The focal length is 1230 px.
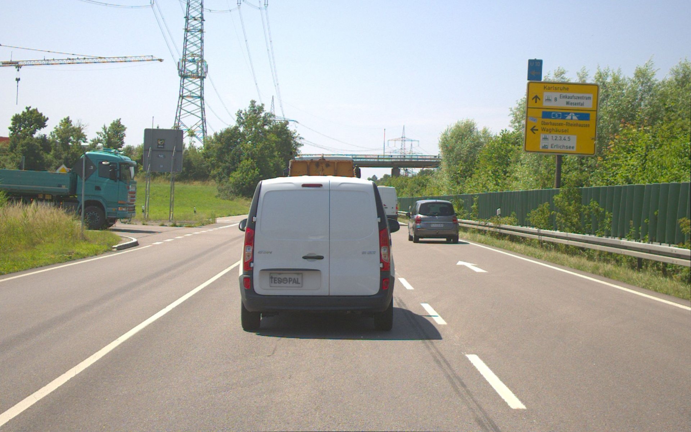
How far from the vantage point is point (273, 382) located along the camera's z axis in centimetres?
1034

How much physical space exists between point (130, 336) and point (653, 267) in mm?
15408

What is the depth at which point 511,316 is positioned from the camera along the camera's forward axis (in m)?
16.4

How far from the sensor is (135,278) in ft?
77.0

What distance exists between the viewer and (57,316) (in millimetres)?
15775

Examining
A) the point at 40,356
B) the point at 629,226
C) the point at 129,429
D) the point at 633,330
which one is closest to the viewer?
the point at 129,429

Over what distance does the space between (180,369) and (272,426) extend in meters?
2.97

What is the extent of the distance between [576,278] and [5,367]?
1563 centimetres

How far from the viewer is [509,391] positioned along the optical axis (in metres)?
9.91

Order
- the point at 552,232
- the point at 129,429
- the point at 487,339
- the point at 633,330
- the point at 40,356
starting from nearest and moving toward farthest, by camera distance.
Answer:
the point at 129,429, the point at 40,356, the point at 487,339, the point at 633,330, the point at 552,232

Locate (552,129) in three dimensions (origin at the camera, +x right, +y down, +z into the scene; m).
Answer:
(7.35, -2.86, 43.21)

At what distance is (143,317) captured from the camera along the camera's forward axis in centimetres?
1581

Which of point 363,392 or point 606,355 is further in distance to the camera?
point 606,355

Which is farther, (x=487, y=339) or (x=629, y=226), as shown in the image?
(x=629, y=226)

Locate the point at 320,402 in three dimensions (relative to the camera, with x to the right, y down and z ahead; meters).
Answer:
(-0.17, 1.43, 9.30)

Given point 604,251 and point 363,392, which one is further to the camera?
point 604,251

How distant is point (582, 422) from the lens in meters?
8.59

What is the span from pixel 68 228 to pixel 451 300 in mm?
23828

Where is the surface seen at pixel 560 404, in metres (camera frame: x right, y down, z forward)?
(1.64, 1.44, 9.32)

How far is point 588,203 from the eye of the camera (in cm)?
3215

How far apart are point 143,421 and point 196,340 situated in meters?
4.95

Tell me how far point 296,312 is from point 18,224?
21.3 metres

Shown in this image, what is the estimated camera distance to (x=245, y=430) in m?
8.20
